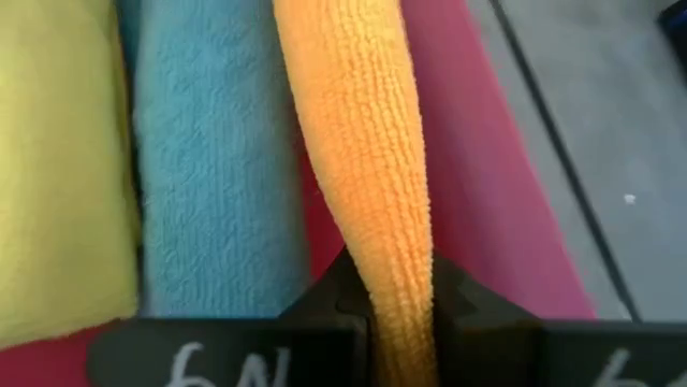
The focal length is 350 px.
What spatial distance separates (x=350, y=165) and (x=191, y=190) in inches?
1.92

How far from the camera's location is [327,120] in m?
0.07

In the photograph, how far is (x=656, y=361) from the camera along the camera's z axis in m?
0.04

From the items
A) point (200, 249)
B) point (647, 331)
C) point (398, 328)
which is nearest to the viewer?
point (647, 331)

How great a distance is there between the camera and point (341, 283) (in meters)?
0.07

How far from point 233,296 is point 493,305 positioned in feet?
0.21

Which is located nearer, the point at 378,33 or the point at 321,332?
the point at 321,332

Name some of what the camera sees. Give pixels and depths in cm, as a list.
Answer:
- orange towel [397,324]: 6.7 cm

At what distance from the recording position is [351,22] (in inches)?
2.93

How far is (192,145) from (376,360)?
0.238ft

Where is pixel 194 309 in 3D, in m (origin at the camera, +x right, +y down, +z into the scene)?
(-0.039, 0.031, 0.092)

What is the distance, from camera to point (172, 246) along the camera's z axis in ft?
0.31

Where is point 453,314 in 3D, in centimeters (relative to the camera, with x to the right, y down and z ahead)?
(1.9, 2.1, 6.0)

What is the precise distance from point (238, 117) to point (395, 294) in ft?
0.22

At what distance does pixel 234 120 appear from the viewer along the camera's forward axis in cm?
10.0

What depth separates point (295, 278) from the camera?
0.10m

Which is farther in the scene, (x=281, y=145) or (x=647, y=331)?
(x=281, y=145)

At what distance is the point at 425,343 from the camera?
5.6 centimetres
